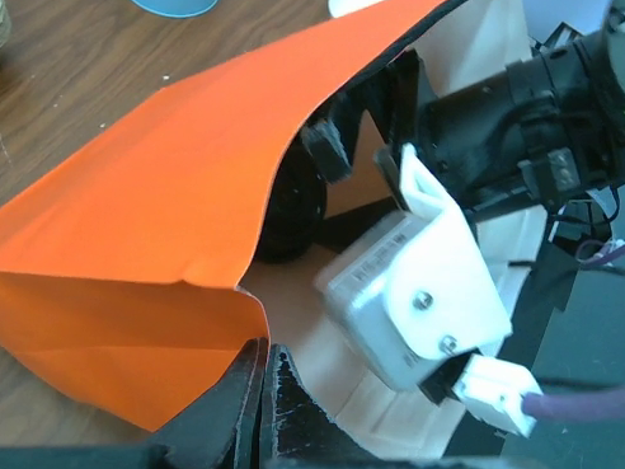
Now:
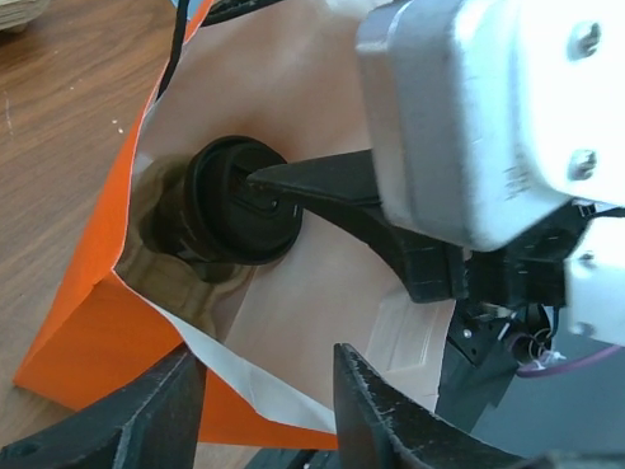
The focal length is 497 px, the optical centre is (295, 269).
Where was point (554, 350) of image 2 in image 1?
[616, 238]
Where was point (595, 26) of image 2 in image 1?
moved
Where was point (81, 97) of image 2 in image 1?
[66, 111]
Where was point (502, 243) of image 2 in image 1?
moved
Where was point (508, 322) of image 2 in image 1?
[556, 220]
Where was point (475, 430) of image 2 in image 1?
[547, 338]
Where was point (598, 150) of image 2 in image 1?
moved
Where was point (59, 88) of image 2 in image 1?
[43, 108]
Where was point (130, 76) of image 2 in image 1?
[107, 80]
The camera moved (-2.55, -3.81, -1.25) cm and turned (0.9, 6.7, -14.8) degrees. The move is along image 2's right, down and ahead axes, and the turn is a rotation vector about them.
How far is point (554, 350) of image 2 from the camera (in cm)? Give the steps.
In image 1: (616, 238)
Lens distortion: small
Without the rotation = (616, 238) rotated by (-0.9, -6.7, 14.8) degrees = (536, 318)
Shift in y = 318 - 350 = -32 px
Pixels from centre = 318 - 269 = 49 px
Depth = (focal length × move down - pixels from centre × move ahead) / shift = (497 × (-3.81) - 49 × (-1.25)) / (-32) = (-1893.57 - (-61.25)) / (-32) = -1832.32 / (-32) = 57.3 cm
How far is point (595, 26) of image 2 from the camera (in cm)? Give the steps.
In image 1: it moved, so can't triangulate
Depth ≈ 7.7 cm
